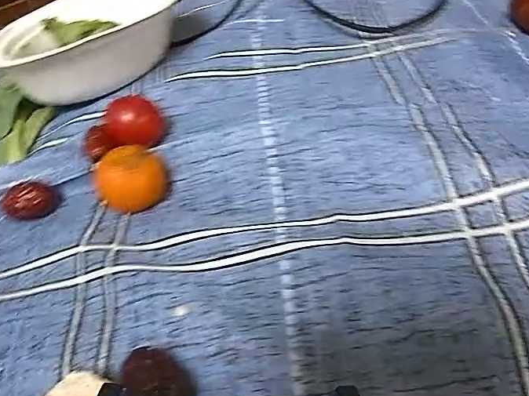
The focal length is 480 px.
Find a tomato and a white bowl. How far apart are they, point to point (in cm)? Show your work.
Tomato: pixel (135, 120), depth ≈ 23.8 cm
White bowl: pixel (82, 70), depth ≈ 27.2 cm
Gap across the image ≈ 6.2 cm
Depth gap = 27.2 - 23.8 = 3.4 cm
Straight-line distance = sqrt(gap across the image^2 + depth gap^2) = sqrt(6.2^2 + 3.4^2) = 7.1 cm
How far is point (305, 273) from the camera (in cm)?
16.8
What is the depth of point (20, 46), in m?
0.312
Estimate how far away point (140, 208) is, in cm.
21.5
